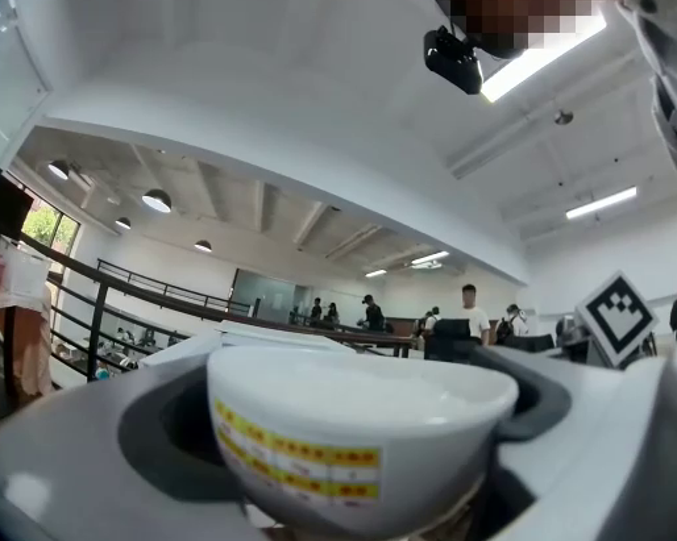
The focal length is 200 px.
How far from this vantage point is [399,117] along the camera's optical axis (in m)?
2.130

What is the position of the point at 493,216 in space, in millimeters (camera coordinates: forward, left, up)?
(2930, -2808, 948)

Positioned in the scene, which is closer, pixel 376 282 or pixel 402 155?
pixel 402 155

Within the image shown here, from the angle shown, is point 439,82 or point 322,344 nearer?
point 322,344

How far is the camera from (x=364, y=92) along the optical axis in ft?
6.288

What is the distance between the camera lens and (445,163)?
2.543m

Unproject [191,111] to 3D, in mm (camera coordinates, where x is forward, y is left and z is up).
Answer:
(1291, 1400, 1430)

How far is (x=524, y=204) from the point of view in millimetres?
2774

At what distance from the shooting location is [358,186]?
1848 millimetres

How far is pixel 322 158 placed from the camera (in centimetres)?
173.5

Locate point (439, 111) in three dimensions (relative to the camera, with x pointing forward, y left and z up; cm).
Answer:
(188.9, -126.4, 202.8)

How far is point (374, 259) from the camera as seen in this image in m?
5.614

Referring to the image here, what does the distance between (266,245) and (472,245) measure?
16.669 feet

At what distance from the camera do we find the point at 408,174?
2173 mm

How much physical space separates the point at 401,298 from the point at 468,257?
9.790 feet

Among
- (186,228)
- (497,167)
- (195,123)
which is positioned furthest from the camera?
(186,228)

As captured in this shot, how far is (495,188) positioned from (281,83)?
3630 millimetres

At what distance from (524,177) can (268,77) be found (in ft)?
13.084

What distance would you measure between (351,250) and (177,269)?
478.6 centimetres

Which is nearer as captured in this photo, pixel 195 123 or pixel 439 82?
pixel 195 123

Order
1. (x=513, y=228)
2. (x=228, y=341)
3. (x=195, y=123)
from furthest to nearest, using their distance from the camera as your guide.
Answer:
(x=513, y=228), (x=195, y=123), (x=228, y=341)

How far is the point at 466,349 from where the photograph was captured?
1.334 metres

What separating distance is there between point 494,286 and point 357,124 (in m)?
4.817
